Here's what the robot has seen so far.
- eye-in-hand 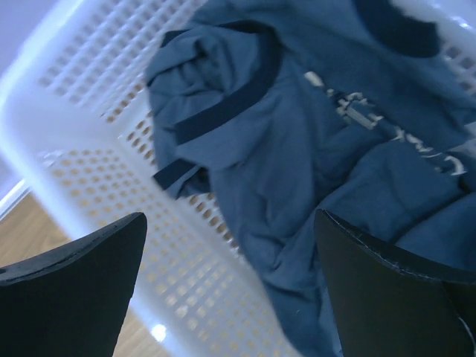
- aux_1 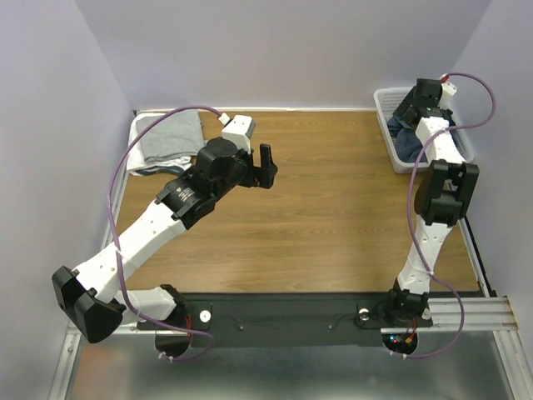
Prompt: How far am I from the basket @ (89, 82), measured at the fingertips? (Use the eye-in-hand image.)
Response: ~19.0 centimetres

